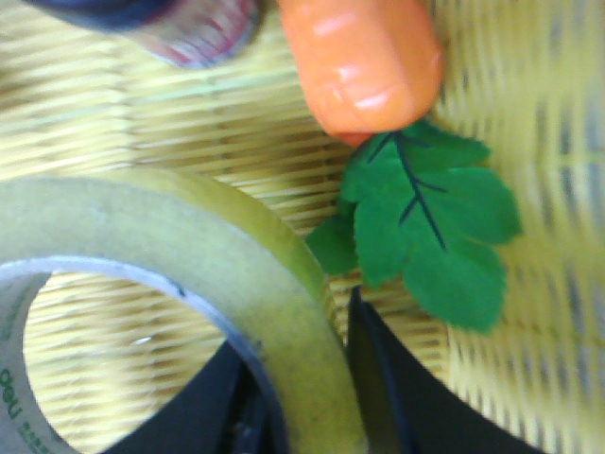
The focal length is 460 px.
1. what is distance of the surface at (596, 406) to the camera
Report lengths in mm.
118mm.
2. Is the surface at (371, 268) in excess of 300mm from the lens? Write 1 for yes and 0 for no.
0
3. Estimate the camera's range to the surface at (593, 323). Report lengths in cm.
11.4cm.
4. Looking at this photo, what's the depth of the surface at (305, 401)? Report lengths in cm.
8.4cm.
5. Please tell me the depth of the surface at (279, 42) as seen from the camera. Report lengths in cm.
16.6cm.
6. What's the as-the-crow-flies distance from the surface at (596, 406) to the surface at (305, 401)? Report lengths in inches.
3.2in.
